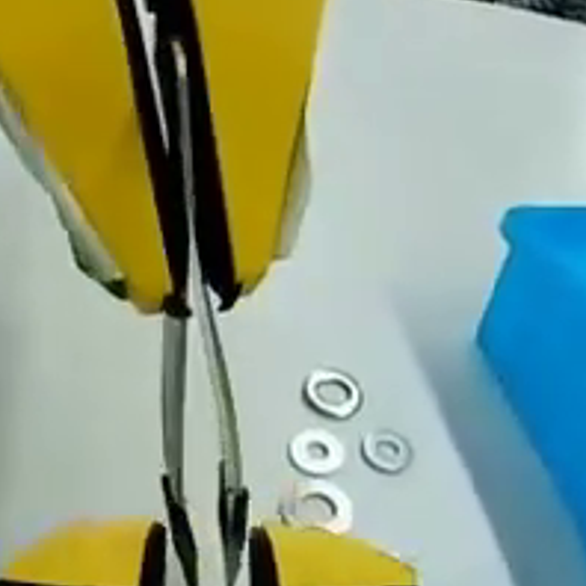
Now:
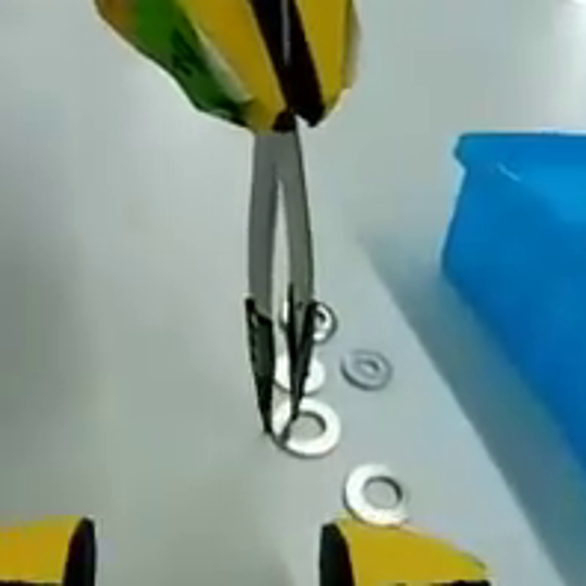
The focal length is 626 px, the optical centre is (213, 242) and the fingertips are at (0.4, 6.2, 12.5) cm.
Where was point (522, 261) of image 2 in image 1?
[557, 344]
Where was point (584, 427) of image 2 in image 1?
out of view
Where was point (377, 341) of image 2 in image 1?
[401, 423]
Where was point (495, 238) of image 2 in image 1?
[533, 319]
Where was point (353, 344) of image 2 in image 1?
[376, 424]
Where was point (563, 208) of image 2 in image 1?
out of view
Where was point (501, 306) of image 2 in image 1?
[532, 391]
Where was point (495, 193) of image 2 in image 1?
[537, 272]
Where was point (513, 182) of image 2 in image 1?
[556, 261]
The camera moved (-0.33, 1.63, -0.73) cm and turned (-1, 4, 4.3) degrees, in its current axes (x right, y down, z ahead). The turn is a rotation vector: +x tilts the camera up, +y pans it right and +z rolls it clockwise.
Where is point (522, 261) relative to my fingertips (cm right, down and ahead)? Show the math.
In image 1: (557, 344)
Lens distortion: too large to triangulate
Depth by eye ≈ 18.2 cm
Right of the camera ≈ 9.8 cm
Down from the camera ≈ 0.6 cm
From the fingertips = (right, down, depth) − fingertips = (9.8, 0.6, 18.2) − (0.4, 6.2, 12.5) = (9.4, -5.6, 5.7) cm
Would closing now pinch that exact spot? no
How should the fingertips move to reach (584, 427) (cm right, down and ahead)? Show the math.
In image 1: out of view, so can't triangulate
Depth by eye ≈ 15.7 cm
Right of the camera ≈ 11.0 cm
Down from the camera ≈ 5.5 cm
From the fingertips = (right, down, depth) − fingertips = (11.0, 5.5, 15.7) − (0.4, 6.2, 12.5) = (10.6, -0.7, 3.2) cm
Would closing now pinch that exact spot? no
